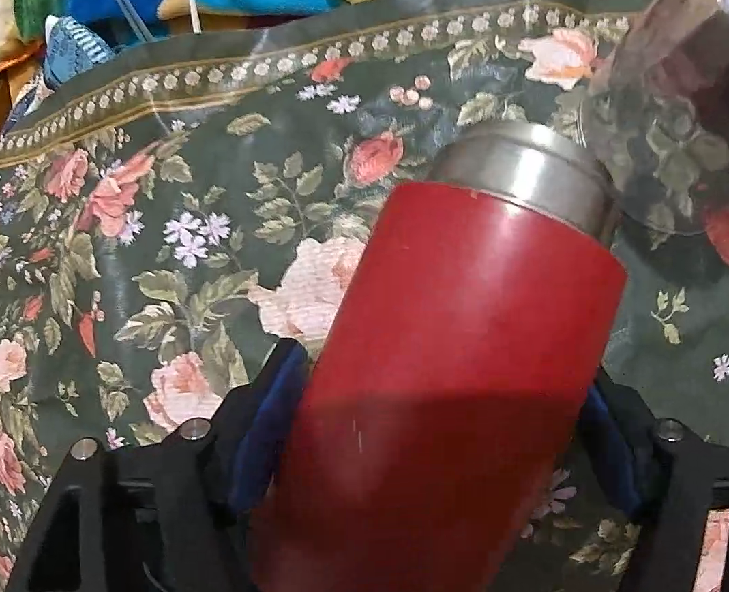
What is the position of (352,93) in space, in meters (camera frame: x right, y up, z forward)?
(-0.006, 0.075, 0.144)

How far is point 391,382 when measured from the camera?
74 mm

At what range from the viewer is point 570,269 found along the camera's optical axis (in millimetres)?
72

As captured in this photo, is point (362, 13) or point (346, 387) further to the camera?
point (362, 13)

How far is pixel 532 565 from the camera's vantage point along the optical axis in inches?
4.49

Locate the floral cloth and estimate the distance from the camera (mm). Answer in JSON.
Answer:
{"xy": [146, 222], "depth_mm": 157}

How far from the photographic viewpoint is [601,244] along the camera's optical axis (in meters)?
0.081

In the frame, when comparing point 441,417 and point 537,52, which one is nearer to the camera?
point 441,417

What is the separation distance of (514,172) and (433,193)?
17 millimetres

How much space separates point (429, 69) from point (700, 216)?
11.2 centimetres

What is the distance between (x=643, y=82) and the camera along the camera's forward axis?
83mm

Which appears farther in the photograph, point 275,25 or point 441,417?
point 275,25

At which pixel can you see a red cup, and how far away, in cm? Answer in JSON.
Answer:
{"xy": [447, 384], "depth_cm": 7.2}

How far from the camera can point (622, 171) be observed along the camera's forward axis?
0.357 feet

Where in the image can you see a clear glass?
(719, 99)

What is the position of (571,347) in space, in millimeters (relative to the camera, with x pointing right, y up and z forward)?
(39, -11, 74)

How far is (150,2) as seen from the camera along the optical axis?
0.263 metres

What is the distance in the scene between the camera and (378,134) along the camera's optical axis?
0.459 ft

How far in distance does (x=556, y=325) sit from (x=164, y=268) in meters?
0.140

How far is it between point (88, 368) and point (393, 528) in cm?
15.2
